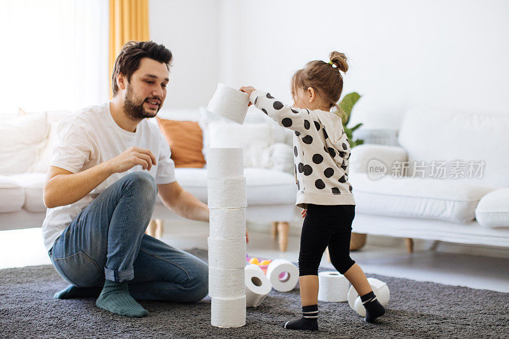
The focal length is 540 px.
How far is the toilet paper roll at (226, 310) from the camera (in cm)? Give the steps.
Edge pixels: (210, 312), (246, 312)
Physical span ≈ 10.6 cm
Span in pixels = 246 − 210 = 36 px
Depth = focal length × physical span ÷ span in pixels = 540 × 10.6 ÷ 36 = 159.0 cm
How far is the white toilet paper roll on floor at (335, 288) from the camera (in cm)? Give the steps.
Edge pixels: (318, 286), (349, 286)
Physical span ≈ 11.5 cm
Span in pixels = 349 − 318 = 31 px
Depth = focal length × physical span ÷ span in pixels = 540 × 11.5 ÷ 31 = 200.3 cm
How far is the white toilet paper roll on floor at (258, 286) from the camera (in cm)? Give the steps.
Edge pixels: (254, 264), (255, 307)
Physical span ≈ 15.4 cm
Span in pixels = √((255 − 254)² + (307 − 264)²) = 43 px
Depth = focal length × physical span ÷ span in pixels = 540 × 15.4 ÷ 43 = 193.4 cm
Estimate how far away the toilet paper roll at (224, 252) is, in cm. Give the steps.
Edge pixels: (208, 252), (246, 252)
Physical span ≈ 11.3 cm
Span in pixels = 246 − 208 = 38 px
Depth = focal length × physical span ÷ span in pixels = 540 × 11.3 ÷ 38 = 160.6 cm
